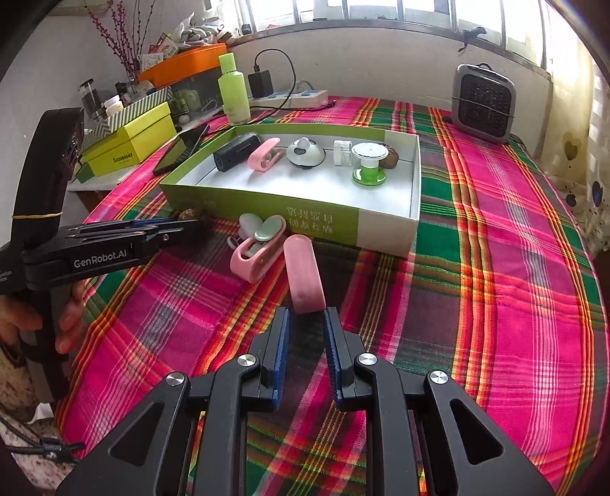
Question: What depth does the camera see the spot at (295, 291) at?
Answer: Approximately 12.7 cm.

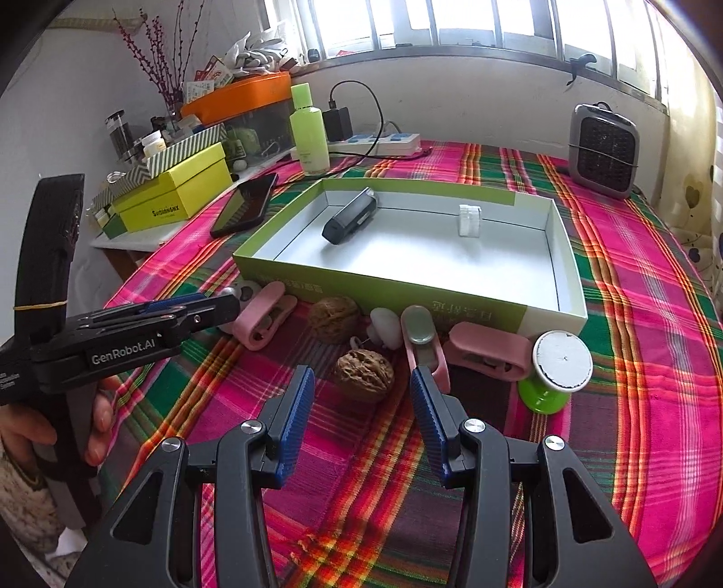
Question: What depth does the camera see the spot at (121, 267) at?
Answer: Approximately 74.4 cm.

